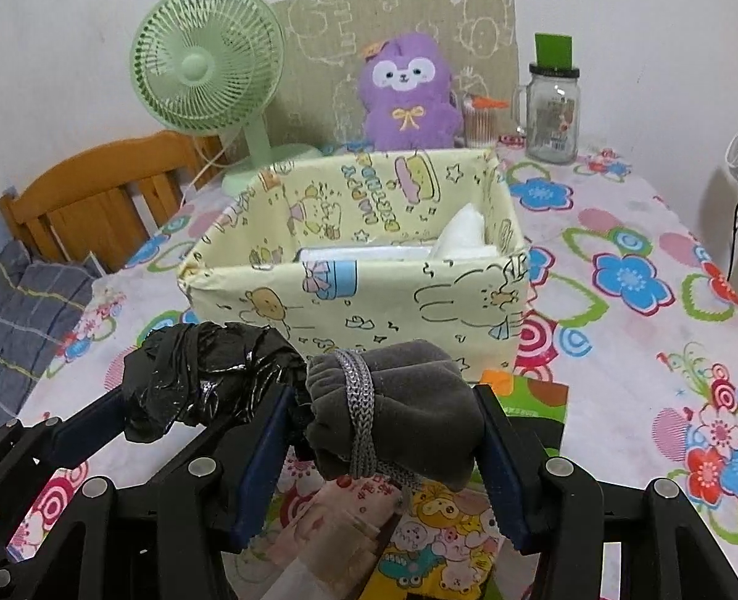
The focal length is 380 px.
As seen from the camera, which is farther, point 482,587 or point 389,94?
point 389,94

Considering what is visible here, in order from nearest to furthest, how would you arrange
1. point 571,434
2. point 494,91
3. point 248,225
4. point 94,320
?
point 571,434 → point 248,225 → point 94,320 → point 494,91

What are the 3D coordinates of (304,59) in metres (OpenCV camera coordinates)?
(-0.113, -0.409, 0.550)

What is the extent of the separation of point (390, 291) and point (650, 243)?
30.7cm

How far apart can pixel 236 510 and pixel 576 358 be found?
0.235m

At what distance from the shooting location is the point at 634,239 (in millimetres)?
316

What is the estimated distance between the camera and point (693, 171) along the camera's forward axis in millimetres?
527

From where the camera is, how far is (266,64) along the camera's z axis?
0.391 meters

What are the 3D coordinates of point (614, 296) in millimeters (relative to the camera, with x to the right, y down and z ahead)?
(200, -2, 265)

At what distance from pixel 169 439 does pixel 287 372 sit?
0.545 ft

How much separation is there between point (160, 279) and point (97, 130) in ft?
1.941

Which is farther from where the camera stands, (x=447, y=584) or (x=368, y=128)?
(x=368, y=128)

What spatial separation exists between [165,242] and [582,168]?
0.589 m

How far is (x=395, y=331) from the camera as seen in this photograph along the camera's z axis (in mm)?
204

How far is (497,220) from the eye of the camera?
21.8 centimetres

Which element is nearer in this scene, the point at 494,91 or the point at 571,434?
the point at 571,434

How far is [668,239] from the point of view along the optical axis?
1.005ft

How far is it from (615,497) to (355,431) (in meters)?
0.068

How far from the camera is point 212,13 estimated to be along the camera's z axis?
1.074 ft

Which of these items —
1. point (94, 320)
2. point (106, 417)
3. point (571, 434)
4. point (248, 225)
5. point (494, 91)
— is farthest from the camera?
point (494, 91)

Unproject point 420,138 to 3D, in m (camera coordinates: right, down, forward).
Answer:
(0.069, -0.220, 0.482)

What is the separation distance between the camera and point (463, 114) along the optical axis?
1.673 feet

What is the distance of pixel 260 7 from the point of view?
34.0 cm
